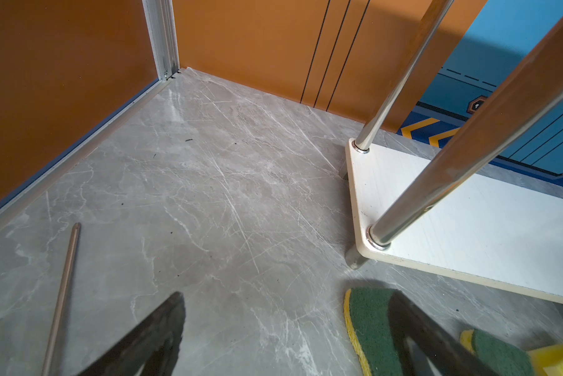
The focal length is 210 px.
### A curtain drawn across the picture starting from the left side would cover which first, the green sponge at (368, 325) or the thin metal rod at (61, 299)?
The thin metal rod.

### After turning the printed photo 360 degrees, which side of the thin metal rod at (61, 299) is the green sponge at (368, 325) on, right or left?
Right.

